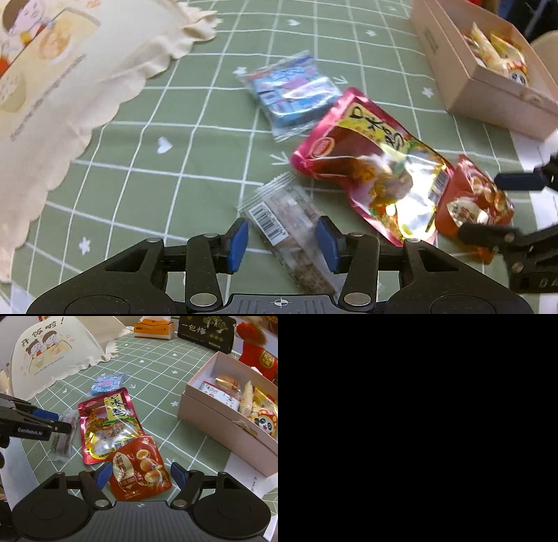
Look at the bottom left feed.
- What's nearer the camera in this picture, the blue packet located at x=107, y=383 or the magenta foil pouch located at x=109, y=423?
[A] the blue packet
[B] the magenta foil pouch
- [B] the magenta foil pouch
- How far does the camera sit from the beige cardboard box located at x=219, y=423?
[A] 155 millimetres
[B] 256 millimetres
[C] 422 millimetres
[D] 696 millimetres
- [A] 155 millimetres
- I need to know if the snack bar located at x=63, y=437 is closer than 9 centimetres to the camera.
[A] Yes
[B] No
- [B] No
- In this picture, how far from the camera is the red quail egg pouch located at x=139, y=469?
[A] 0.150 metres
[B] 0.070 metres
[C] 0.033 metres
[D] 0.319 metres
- [A] 0.150 metres
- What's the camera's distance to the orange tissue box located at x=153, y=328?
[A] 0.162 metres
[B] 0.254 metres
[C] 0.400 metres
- [C] 0.400 metres
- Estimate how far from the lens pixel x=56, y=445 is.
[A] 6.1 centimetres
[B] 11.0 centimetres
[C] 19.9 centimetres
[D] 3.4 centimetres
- [C] 19.9 centimetres
